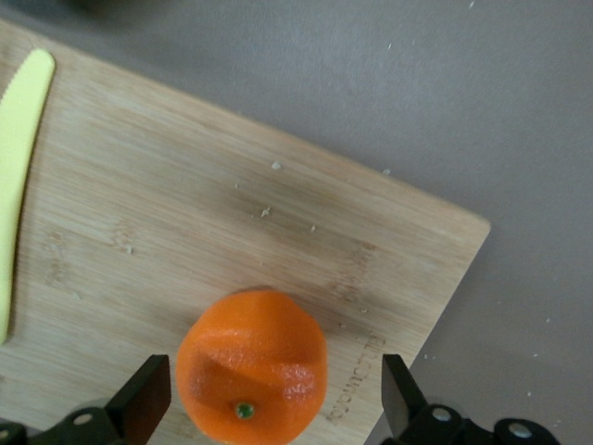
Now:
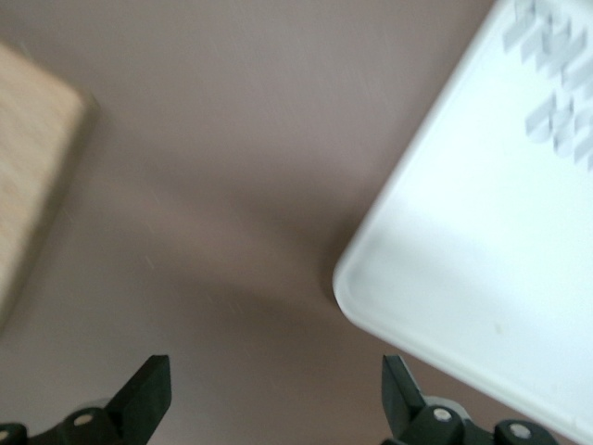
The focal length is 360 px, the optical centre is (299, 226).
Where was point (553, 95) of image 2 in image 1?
out of view
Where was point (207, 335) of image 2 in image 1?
out of view
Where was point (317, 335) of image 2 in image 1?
out of view
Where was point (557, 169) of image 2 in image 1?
out of view
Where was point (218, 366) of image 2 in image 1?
out of view
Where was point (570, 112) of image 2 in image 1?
out of view
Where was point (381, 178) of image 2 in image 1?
out of view
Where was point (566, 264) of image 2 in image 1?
out of view
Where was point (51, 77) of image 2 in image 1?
[450, 209]
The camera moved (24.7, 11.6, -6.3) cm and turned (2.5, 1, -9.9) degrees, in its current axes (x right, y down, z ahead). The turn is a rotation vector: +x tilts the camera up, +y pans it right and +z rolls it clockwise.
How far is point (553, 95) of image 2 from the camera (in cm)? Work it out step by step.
Same point in image 1: out of view, so can't triangulate
Estimated depth ≈ 24.3 cm
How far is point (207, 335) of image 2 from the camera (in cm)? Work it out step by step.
Same point in image 1: out of view, so can't triangulate
Estimated depth ≈ 30.5 cm
